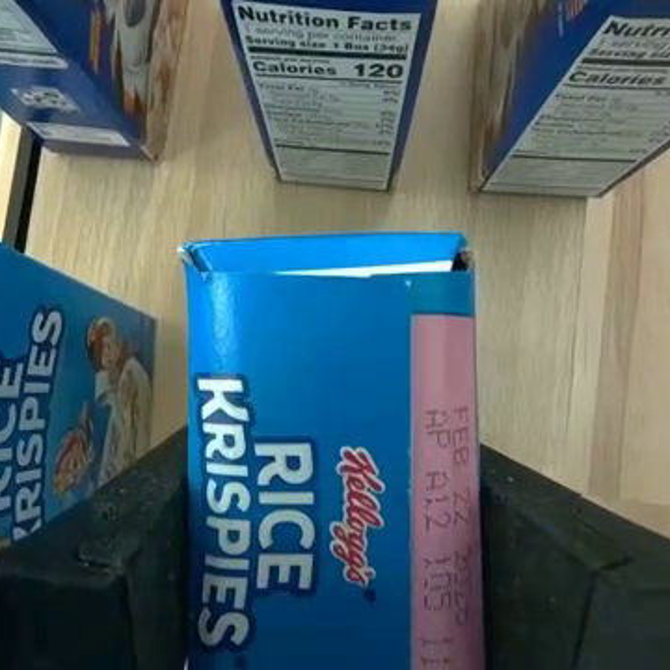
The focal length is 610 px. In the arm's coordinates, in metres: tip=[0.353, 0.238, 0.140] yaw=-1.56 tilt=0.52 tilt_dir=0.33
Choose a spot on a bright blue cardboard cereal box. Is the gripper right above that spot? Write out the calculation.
Bright blue cardboard cereal box: pixel (334, 473)
Where the gripper would land: (317, 445)
Offset right in the image ≈ 0.005 m
Offset up in the image ≈ -0.002 m
Image right, in the arm's axes = (cos(yaw), sin(yaw)) = (cos(-1.56), sin(-1.56)) = (0.011, -1.000)
Image up, in the arm's axes = (-sin(yaw), cos(yaw)) = (1.000, 0.011)
Move = offset right · image right + offset up · image up = 0.005 · (0.011, -1.000) + (-0.002) · (1.000, 0.011) = (-0.002, -0.005) m
New position = tip + move = (0.353, 0.238) + (-0.002, -0.005) = (0.351, 0.233) m
Distance to move = √((-0.002)² + (-0.005)²) = 0.005 m
Lined up (within 0.02 m)? 0.005 < 0.02, so yes
